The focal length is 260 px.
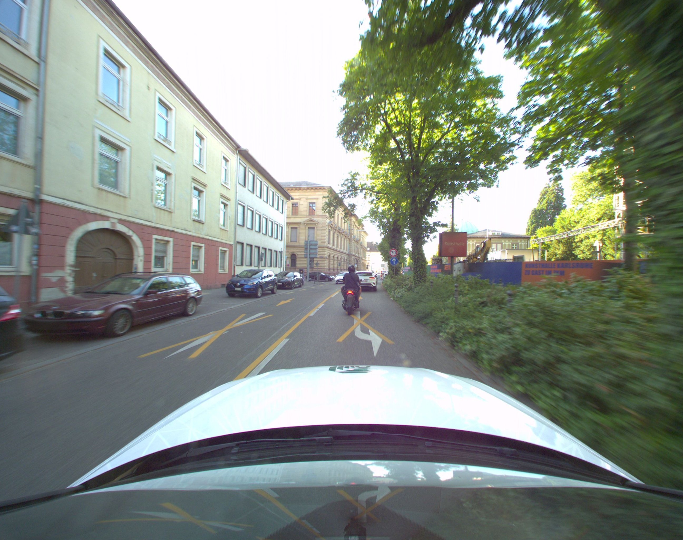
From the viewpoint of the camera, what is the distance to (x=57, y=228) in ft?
27.2

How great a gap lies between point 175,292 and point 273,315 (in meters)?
3.07

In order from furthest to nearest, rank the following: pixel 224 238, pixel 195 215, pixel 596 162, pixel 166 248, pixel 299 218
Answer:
pixel 299 218 → pixel 224 238 → pixel 195 215 → pixel 166 248 → pixel 596 162

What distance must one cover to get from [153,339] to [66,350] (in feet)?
4.45

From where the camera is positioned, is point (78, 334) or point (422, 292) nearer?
point (78, 334)

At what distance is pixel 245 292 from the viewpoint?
1395 cm

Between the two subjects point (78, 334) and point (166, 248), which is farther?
point (166, 248)

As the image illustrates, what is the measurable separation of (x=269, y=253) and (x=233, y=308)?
19.4 m

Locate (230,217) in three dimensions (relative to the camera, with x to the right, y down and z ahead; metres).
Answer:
(-9.29, -4.03, 20.46)

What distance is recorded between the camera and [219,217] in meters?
18.8

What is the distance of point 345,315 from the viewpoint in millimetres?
8617

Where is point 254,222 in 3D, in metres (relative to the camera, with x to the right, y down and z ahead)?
(-8.95, -4.47, 25.02)

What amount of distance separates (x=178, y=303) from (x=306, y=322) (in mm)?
4162

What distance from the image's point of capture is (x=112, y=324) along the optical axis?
5.71 metres

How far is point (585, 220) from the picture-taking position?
130 ft

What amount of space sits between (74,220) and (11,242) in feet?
6.55

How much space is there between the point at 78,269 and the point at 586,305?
1435cm

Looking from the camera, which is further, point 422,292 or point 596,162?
point 422,292

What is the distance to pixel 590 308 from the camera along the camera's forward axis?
141 inches

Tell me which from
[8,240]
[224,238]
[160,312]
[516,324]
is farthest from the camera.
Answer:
[224,238]

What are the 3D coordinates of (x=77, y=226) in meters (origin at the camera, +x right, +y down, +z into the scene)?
(-9.41, -1.44, 8.94)

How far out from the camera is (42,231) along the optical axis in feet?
19.9

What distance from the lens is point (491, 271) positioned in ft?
47.2
